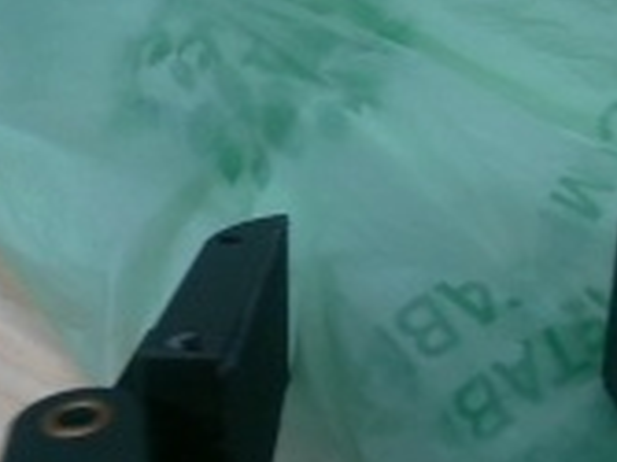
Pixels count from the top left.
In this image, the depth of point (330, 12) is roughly 5.5 inches.
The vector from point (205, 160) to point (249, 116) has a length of 0.7 inches.
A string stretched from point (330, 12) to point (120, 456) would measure 3.8 inches.
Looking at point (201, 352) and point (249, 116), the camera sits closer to point (201, 352).
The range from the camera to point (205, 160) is 4.5 inches.
